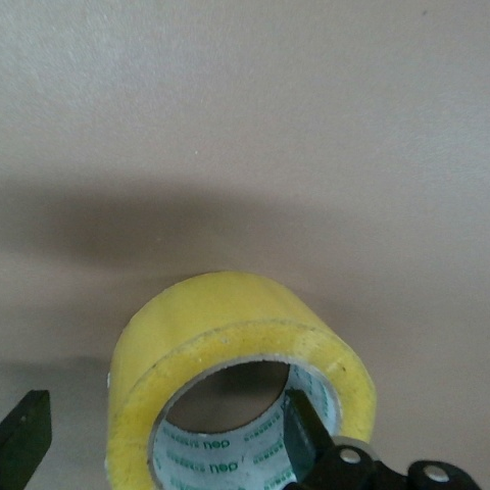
the tape side relative to gripper (left/right): right
Wrist-cam up/down from the tool axis toward the tape: up
